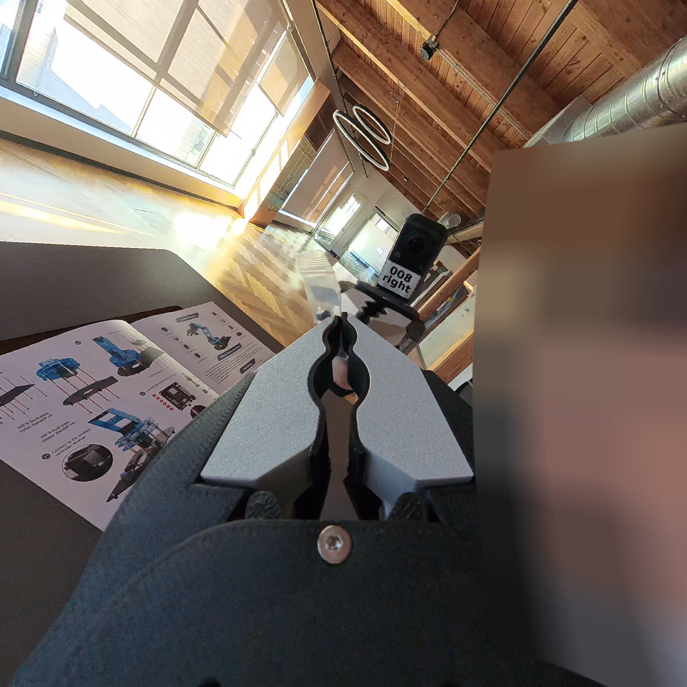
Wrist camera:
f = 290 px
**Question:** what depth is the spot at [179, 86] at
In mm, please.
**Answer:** 3528

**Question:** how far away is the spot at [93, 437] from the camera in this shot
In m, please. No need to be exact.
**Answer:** 0.28

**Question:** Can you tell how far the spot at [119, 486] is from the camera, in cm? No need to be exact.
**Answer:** 26

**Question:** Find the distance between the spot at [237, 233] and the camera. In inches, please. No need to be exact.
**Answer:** 193

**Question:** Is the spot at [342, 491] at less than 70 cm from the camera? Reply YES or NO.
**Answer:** YES.

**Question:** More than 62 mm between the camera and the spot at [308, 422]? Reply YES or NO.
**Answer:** YES.

